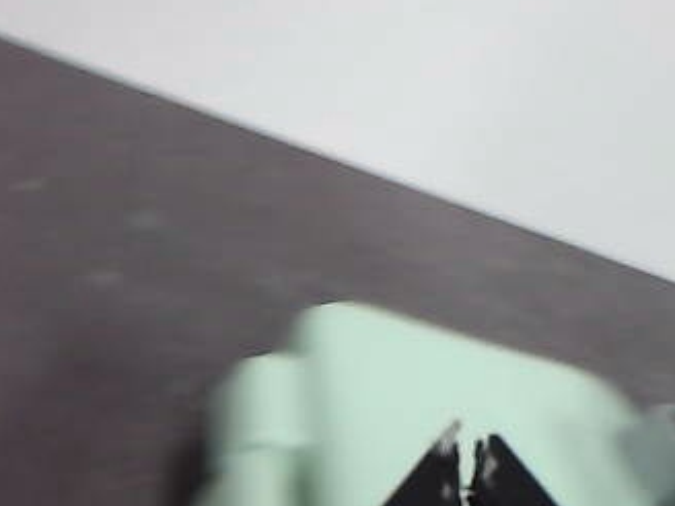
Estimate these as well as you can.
How far apart are the spot at x=130, y=439 and the flat griddle cover near x=392, y=408 in real space, point to point?
[A] 0.06 metres
[B] 0.12 metres
[C] 0.03 metres
B
Along the viewing direction, how far away is the spot at x=332, y=445?
[A] 0.32 metres
[B] 0.15 metres
[C] 0.22 metres
A
Which is further off, the spot at x=130, y=439 or the flat griddle cover near x=392, y=408?
[A] the spot at x=130, y=439
[B] the flat griddle cover near x=392, y=408
A
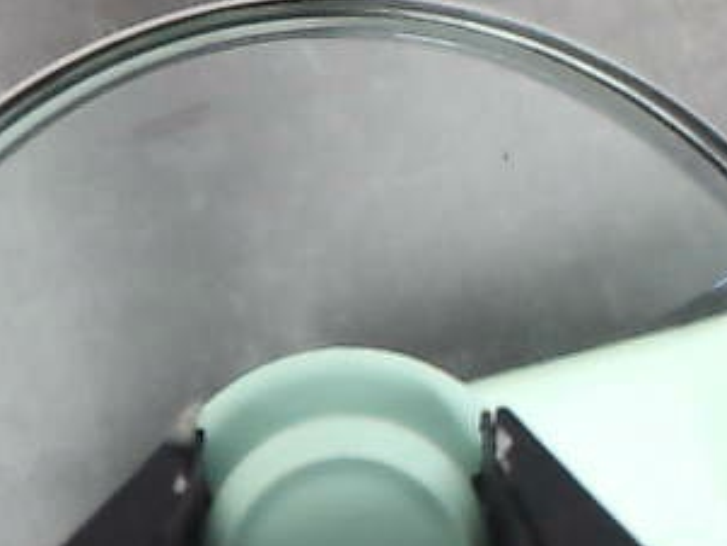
How far apart are the spot at x=605, y=68 and the lid near x=278, y=240 in real space, point to point?
[A] 0.53 metres
[B] 1.12 metres
[C] 0.25 metres
C
Along the viewing direction, how far away is the lid near x=278, y=240?
[A] 0.40 metres
[B] 0.21 metres
A
Which is further off, the spot at x=44, y=177 or the spot at x=457, y=443?
[A] the spot at x=457, y=443
[B] the spot at x=44, y=177
B
